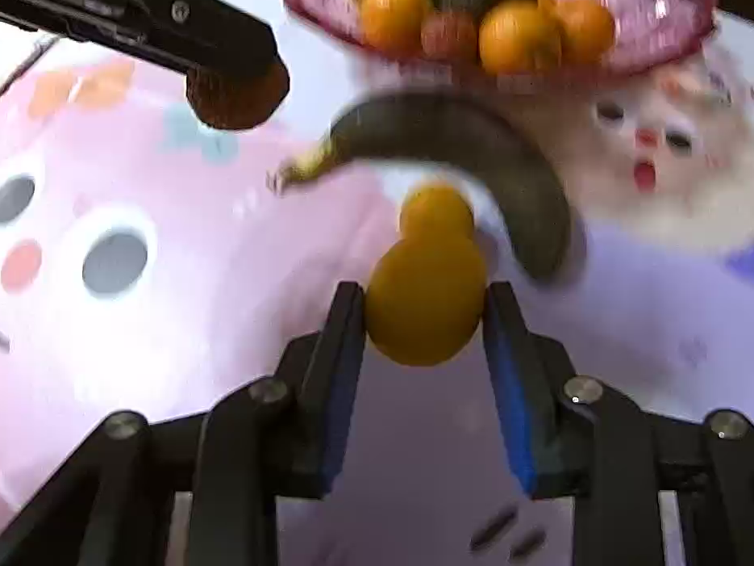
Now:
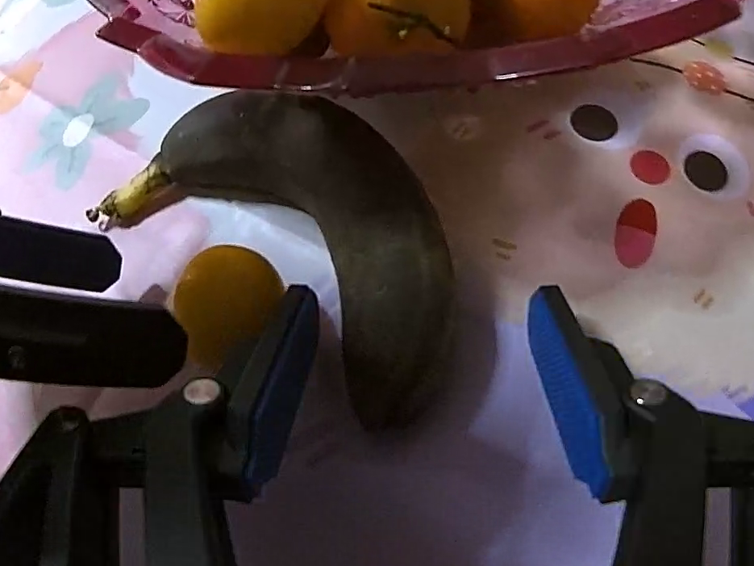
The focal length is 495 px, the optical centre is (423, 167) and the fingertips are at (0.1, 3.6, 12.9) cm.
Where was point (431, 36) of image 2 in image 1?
[548, 66]
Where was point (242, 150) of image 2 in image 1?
[412, 129]
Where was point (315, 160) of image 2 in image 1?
[475, 134]
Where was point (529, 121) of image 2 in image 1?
[570, 110]
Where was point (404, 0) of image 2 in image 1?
[537, 44]
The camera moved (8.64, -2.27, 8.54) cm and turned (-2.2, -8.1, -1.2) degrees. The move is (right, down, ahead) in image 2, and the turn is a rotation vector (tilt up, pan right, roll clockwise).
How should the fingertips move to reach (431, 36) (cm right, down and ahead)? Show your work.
Match in image 1: (548, 66)
Lens distortion: small
Without the rotation = (548, 66) rotated by (2.2, 8.1, 1.2) degrees = (630, 44)
Disparity in x = 630 − 431 = 199 px
Pixels from centre = 630 − 423 = 207 px
Depth = (focal length × move right − pixels from centre × move ahead) ÷ disparity = (495 × 8.64 − 207 × 8.54) ÷ 199 = (4276.8 − 1767.78) ÷ 199 = 2509.02 ÷ 199 = 12.6 cm
Right of the camera = (x − centre x) × depth ÷ focal length = (431 − 423) × 12.6 ÷ 495 = 0.2 cm
Down from the camera = (y − centre y) × depth ÷ focal length = (36 − 167) × 12.6 ÷ 495 = -3.3 cm
From the fingertips = (right, down, depth) − fingertips = (0.2, -3.3, 12.6) − (0.1, 3.6, 12.9) = (0.1, -6.9, -0.3) cm
Between the fingers? no
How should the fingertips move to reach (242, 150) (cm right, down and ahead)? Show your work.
Match in image 1: (412, 129)
Lens distortion: small
Without the rotation = (412, 129) rotated by (2.2, 8.1, 1.2) degrees = (483, 110)
Disparity in x = 483 − 242 = 241 px
Pixels from centre = 483 − 423 = 60 px
Depth = (focal length × move right − pixels from centre × move ahead) ÷ disparity = (495 × 8.64 − 60 × 8.54) ÷ 241 = (4276.8 − 512.4) ÷ 241 = 3764.4 ÷ 241 = 15.6 cm
Right of the camera ≈ -6.0 cm
Down from the camera ≈ -0.6 cm
From the fingertips = (right, down, depth) − fingertips = (-6.0, -0.6, 15.6) − (0.1, 3.6, 12.9) = (-6.1, -4.2, 2.7) cm
Between the fingers? no
